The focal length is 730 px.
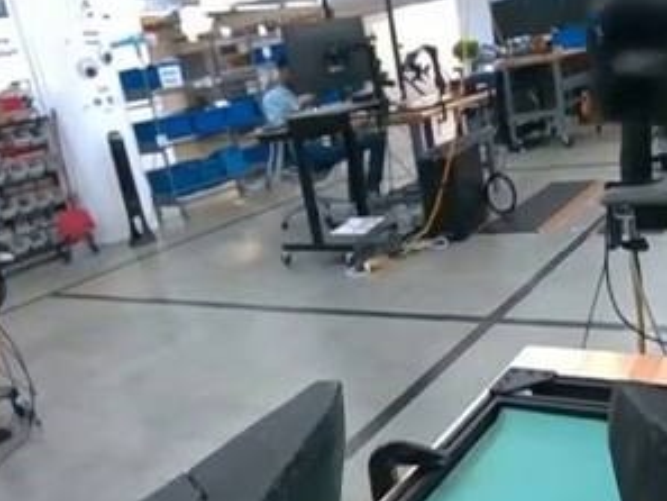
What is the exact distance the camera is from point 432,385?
2784 mm

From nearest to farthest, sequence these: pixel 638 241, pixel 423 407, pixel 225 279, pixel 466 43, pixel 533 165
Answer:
1. pixel 638 241
2. pixel 423 407
3. pixel 225 279
4. pixel 466 43
5. pixel 533 165

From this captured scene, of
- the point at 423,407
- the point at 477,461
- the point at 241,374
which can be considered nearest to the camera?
the point at 477,461

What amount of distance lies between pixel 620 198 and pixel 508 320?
85.52 inches

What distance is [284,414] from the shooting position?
93 millimetres

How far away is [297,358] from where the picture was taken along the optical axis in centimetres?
336.7

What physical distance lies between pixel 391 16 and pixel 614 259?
4639 mm

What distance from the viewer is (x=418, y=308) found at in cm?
363.4

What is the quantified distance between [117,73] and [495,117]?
119.43 inches

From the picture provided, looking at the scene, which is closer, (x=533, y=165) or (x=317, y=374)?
(x=317, y=374)

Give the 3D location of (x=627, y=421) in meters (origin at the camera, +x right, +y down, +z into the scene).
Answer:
(0.040, 0.023, 0.093)

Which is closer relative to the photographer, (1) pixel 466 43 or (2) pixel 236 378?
(2) pixel 236 378

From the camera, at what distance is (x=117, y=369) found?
3709mm

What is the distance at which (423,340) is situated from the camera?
10.652 ft

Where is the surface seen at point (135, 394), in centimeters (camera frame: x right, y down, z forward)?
(-88.2, 65.3, 337.5)

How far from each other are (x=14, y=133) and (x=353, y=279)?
3.100 m

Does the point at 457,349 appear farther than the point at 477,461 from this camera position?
Yes

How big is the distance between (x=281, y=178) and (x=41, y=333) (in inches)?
105.66

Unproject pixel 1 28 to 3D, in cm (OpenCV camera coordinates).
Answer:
(-248.0, -167.1, 584.7)

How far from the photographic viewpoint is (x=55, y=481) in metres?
2.745

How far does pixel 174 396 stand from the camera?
10.669ft

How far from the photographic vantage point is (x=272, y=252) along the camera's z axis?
5242mm

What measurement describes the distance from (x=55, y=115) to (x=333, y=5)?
2.352 m
